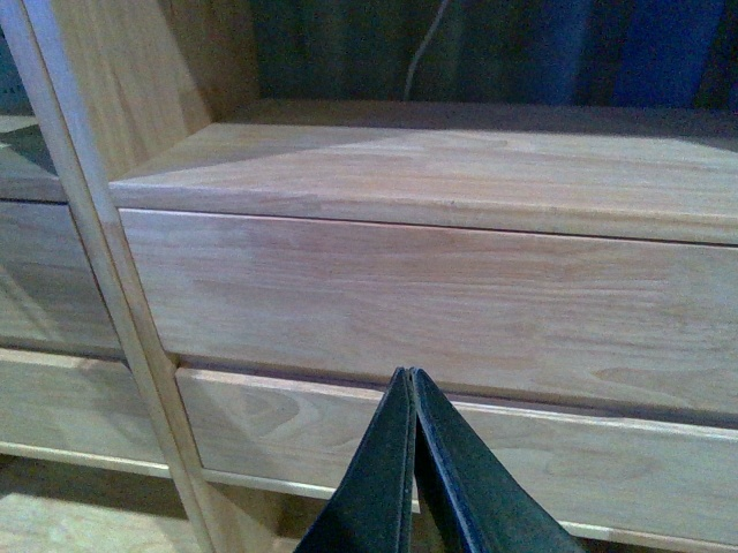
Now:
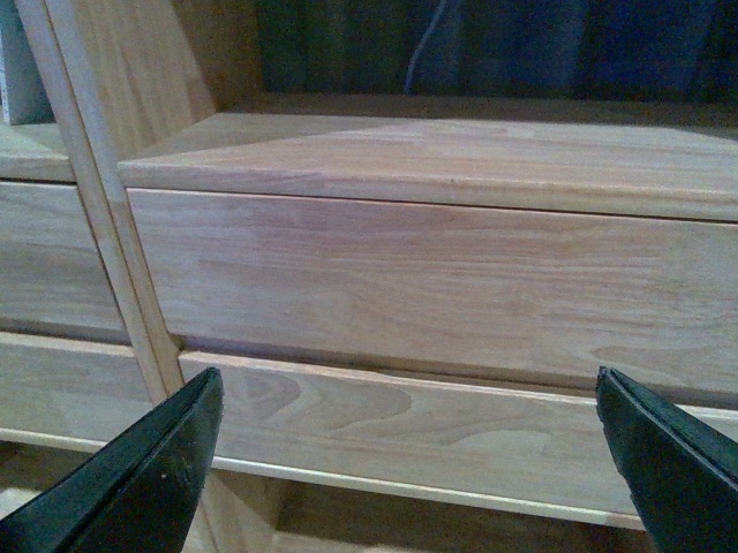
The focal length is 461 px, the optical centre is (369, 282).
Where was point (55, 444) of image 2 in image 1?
[54, 457]
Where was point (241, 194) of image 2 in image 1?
[236, 215]
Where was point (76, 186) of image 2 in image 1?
[67, 205]
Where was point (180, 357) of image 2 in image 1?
[177, 374]
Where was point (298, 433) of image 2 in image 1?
[297, 449]
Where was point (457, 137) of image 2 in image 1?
[457, 151]
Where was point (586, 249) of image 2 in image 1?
[590, 272]
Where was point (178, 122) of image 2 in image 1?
[171, 136]
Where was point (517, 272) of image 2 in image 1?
[519, 294]
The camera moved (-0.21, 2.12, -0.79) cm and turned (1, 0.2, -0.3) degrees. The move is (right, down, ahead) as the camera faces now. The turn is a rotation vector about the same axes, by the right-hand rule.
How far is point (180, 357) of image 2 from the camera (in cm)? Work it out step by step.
Same point in image 1: (177, 374)
Lens distortion: small
With the camera's turn undone = (177, 374) rotated by (-1, -0.2, 0.3) degrees = (174, 382)
Shift in y = 382 − 357 = 25 px
Pixels from centre = 382 − 282 = 100 px
Depth = (focal length × move down − pixels from centre × move ahead) / shift = (461 × 2.12 − 100 × (-0.79)) / 25 = (977.32 − (-79)) / 25 = 1056.32 / 25 = 42.3 cm
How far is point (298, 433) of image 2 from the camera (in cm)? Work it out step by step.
Same point in image 1: (297, 449)
Lens distortion: small
With the camera's turn undone = (297, 449) rotated by (-1, -0.2, 0.3) degrees = (294, 458)
Shift in y = 458 − 433 = 25 px
Pixels from centre = 458 − 282 = 176 px
Depth = (focal length × move down − pixels from centre × move ahead) / shift = (461 × 2.12 − 176 × (-0.79)) / 25 = (977.32 − (-139.04)) / 25 = 1116.36 / 25 = 44.7 cm
